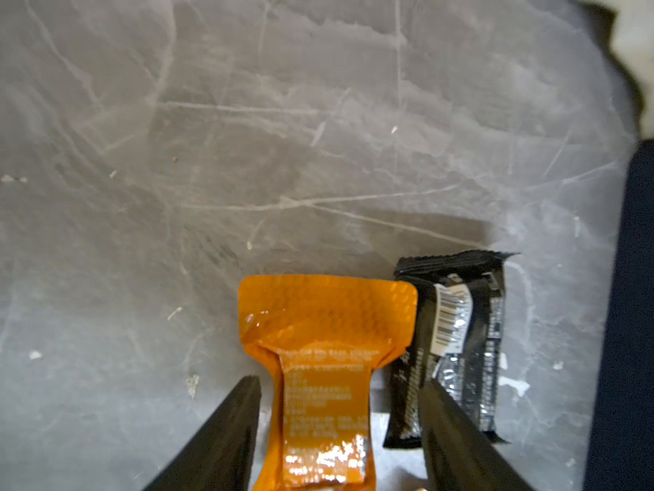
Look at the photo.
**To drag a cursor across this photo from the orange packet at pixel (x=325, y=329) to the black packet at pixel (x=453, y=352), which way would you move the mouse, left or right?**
right

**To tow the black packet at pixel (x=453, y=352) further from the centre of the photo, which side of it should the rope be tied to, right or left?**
right

